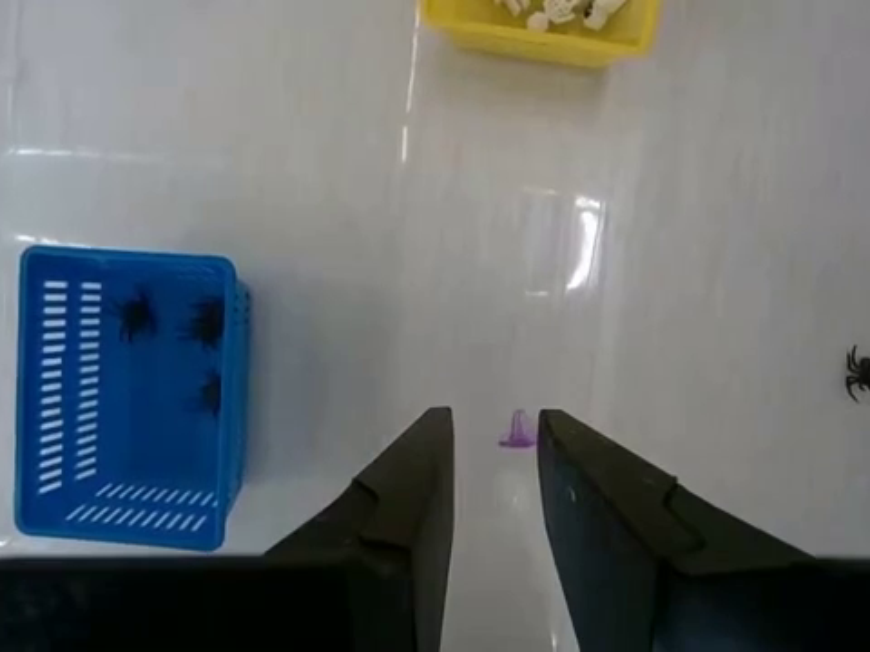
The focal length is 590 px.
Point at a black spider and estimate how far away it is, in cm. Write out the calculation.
Pixel: (207, 325)
Opposite edges: (200, 341), (214, 298)
Size in pixels = sqrt((214 - 200)^2 + (341 - 298)^2) = 45 px
Real size ≈ 2.7 cm
Distance = focal length * real size / size in pixels = 590 * 2.7 / 45 = 35.4 cm
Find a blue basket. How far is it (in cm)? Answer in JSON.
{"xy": [131, 431], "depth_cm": 35.4}
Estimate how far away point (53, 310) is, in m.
0.31
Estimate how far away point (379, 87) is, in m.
0.34
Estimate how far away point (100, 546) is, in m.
0.36
